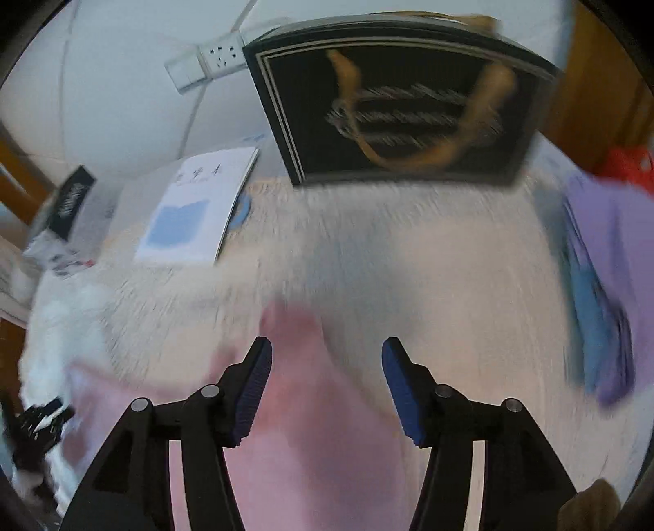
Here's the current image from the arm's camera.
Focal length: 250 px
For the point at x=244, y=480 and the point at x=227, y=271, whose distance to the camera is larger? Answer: the point at x=227, y=271
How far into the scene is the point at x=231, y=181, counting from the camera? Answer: around 13.0 inches
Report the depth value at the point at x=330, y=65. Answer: around 5.8 inches
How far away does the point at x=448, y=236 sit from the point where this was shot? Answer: around 10.2 inches
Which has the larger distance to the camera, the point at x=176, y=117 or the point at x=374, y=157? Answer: the point at x=176, y=117
